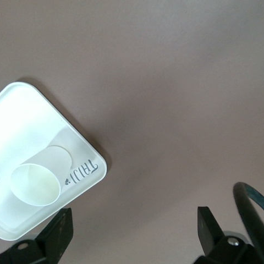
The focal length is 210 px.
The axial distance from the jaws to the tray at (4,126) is 21.3 centimeters.
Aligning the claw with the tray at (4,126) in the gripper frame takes 23.8 centimeters to the left and 4.6 centimeters up.
